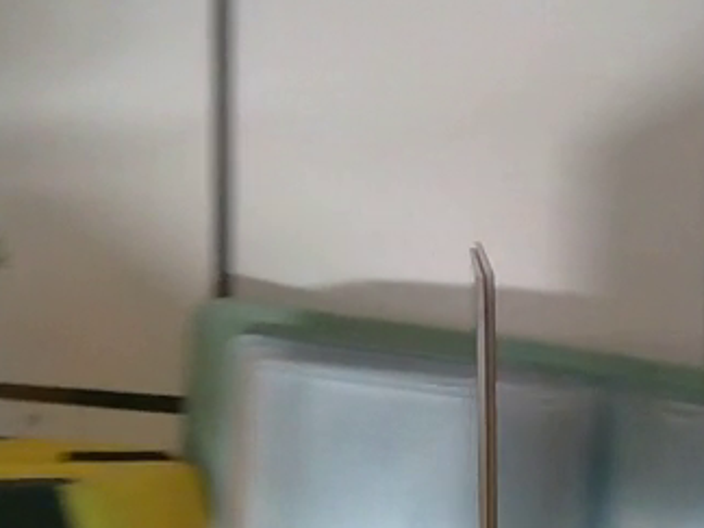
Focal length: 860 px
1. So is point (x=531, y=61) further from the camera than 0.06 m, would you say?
Yes
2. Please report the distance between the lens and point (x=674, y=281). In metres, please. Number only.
0.141
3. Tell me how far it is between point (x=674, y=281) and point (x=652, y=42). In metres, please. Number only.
0.041
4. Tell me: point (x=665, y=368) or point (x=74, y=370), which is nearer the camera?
point (x=665, y=368)
